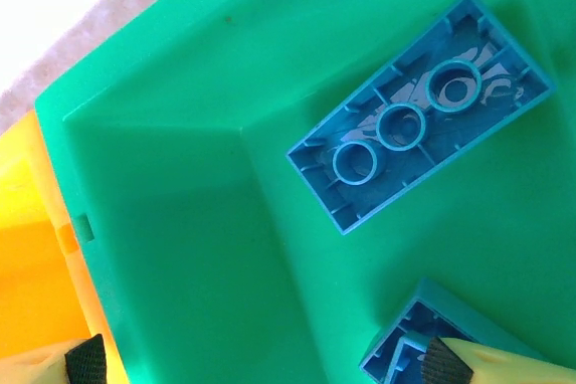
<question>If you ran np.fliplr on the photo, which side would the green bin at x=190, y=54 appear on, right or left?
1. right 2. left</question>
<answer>1</answer>
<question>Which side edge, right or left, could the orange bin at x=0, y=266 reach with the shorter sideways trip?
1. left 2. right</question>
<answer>1</answer>
